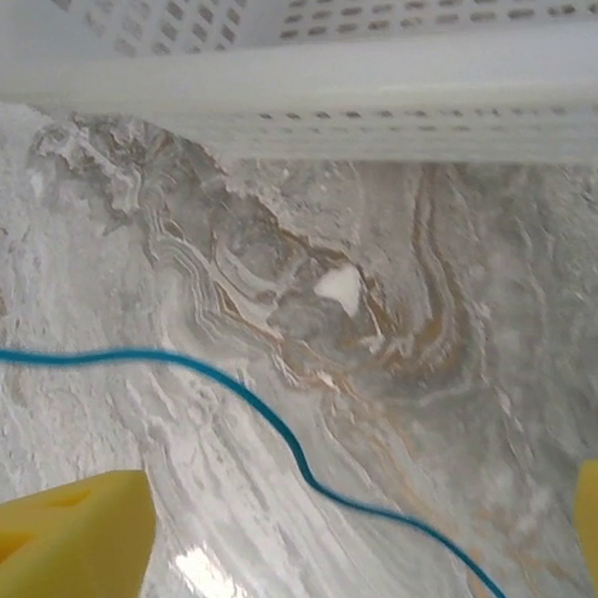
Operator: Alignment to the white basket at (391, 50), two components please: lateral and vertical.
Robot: For the TCP to aim directly at the white basket, the required in-plane correction is 0.6 cm right and 6.6 cm up.
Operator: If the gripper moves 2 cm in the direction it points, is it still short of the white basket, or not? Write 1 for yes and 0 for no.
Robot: 1
